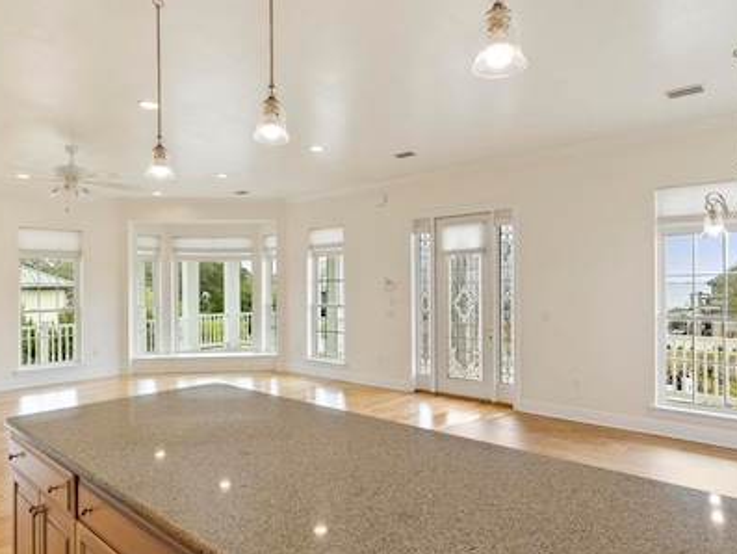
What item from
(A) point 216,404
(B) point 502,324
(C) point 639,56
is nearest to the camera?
(A) point 216,404

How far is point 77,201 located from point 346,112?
5.64 meters

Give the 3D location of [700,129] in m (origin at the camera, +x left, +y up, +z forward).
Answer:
(-2.88, 1.28, 4.60)

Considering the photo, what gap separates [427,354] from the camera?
7.06 metres

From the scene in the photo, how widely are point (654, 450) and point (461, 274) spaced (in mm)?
2972

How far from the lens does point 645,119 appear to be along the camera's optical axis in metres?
4.57

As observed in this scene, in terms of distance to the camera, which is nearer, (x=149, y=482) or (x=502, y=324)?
(x=149, y=482)

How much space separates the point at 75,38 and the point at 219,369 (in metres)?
6.50

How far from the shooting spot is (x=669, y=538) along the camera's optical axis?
1.16 metres

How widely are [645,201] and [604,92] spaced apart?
5.02ft

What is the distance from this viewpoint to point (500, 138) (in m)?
5.20

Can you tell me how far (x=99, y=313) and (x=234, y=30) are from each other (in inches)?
265

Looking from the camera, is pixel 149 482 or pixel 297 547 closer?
pixel 297 547

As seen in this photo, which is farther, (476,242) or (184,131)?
(476,242)

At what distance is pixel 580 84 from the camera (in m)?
3.75

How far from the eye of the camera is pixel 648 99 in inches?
159

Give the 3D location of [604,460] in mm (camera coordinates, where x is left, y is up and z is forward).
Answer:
(-1860, -1436, 4237)

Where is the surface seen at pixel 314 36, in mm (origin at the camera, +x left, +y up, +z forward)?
(292, 1331, 3026)

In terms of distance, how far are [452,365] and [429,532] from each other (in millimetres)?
5737

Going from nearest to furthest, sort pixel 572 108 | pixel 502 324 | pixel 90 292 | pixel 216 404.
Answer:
pixel 216 404 < pixel 572 108 < pixel 502 324 < pixel 90 292

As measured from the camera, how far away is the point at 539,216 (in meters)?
5.77

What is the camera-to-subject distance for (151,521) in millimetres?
1395

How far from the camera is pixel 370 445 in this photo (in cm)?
190
